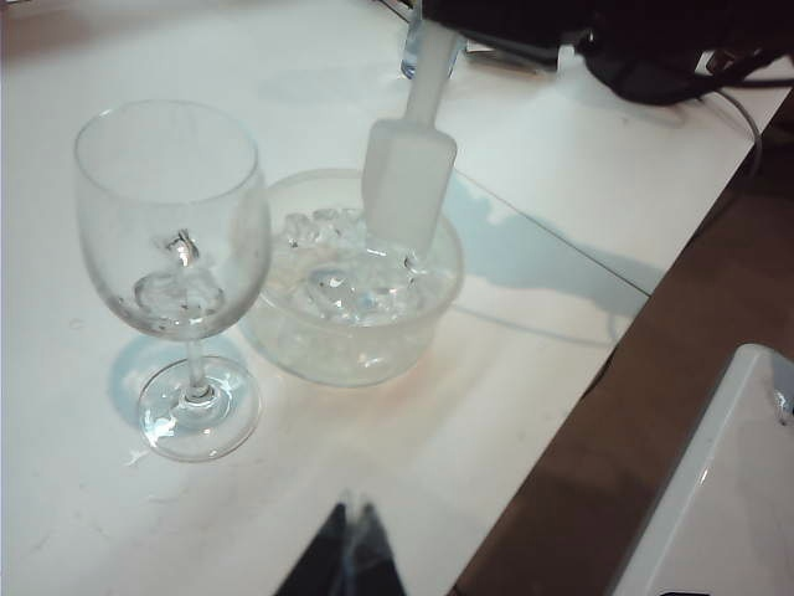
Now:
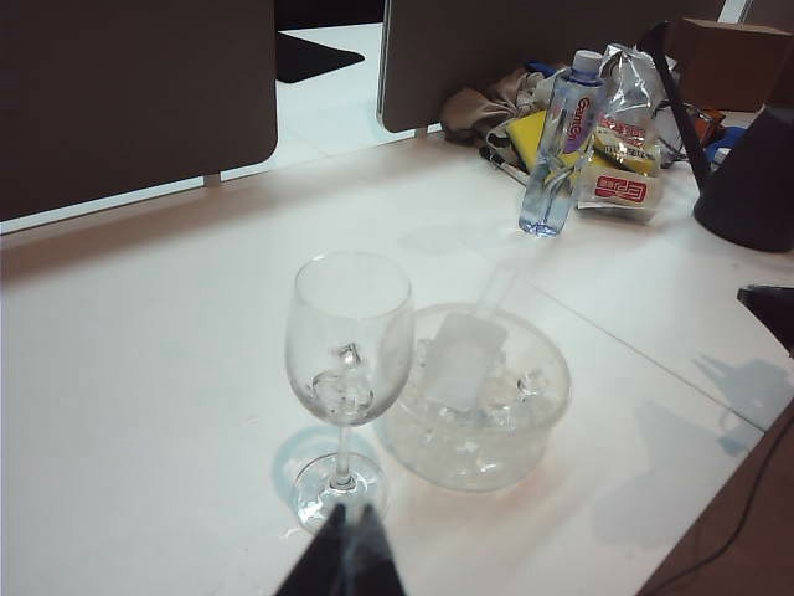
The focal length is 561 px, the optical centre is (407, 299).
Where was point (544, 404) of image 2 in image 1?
[434, 283]
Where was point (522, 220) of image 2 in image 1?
[405, 64]
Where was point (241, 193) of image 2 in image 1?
[39, 19]
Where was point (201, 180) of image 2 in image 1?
out of view
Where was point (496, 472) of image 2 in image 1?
[384, 363]
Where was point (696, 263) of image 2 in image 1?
[586, 118]
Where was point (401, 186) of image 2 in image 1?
[257, 16]
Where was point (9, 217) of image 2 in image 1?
out of view
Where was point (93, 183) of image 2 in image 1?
out of view
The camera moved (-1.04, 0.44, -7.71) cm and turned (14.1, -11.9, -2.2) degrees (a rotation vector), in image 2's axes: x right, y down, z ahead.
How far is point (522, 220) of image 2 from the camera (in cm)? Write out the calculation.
Same point in image 1: (405, 64)
Lens distortion: small
Corrected for the turn = (405, 64) rotated by (-14.1, 11.9, 2.2) degrees = (526, 213)
Disparity in y = 213 − 220 = -7 px, too small to triangulate
Depth ≈ 78.8 cm
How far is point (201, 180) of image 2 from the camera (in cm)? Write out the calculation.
Same point in image 1: out of view, so can't triangulate
Depth ≈ 79.4 cm
